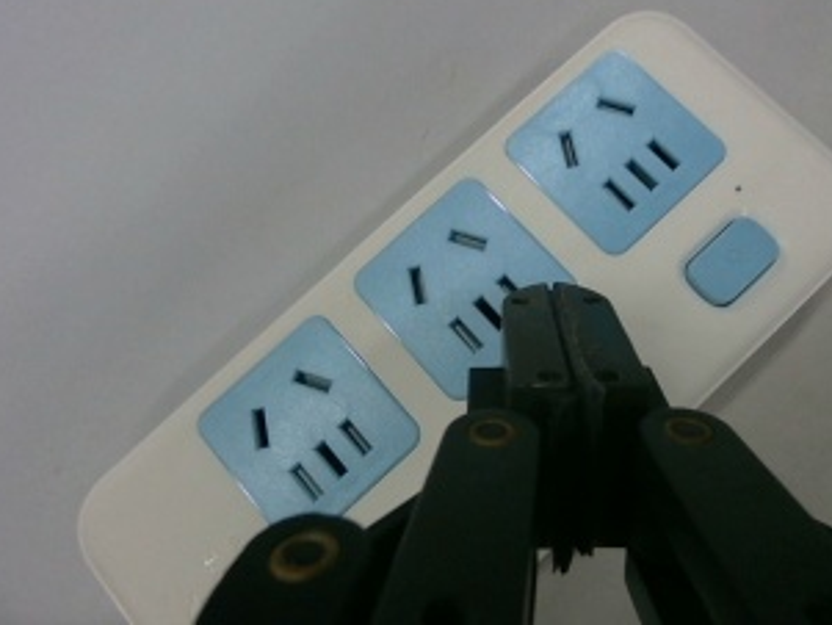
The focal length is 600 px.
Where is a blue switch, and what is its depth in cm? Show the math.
Position in the image: (736, 258)
Opposite edges: (700, 293), (764, 229)
Apparent span = √((764 − 700)² + (293 − 229)²) = 91 px
Real span ≈ 1.9 cm
Distance from the camera = focal length × real span / apparent span = 600 × 1.9 / 91 = 12.5 cm
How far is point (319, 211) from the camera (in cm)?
16.1
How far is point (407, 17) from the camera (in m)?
0.171
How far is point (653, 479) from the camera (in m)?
0.065
